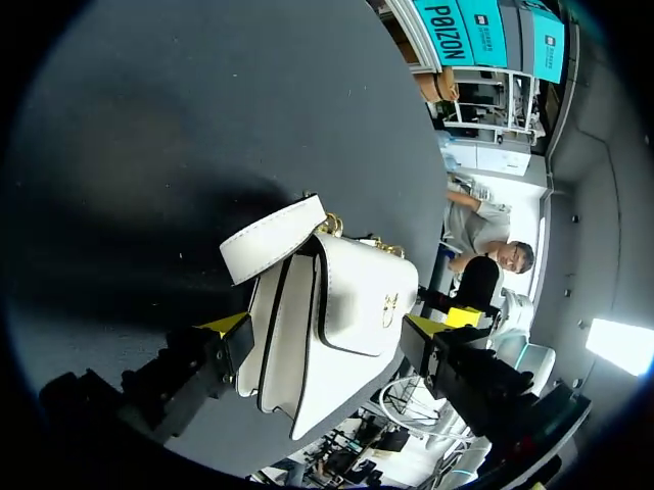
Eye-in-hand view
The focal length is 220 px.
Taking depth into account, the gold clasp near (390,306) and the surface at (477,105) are 372 cm apart.
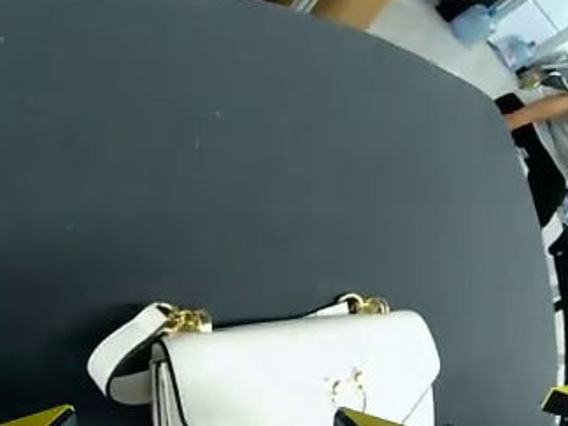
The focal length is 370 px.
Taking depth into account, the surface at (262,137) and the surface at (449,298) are 25 cm apart.
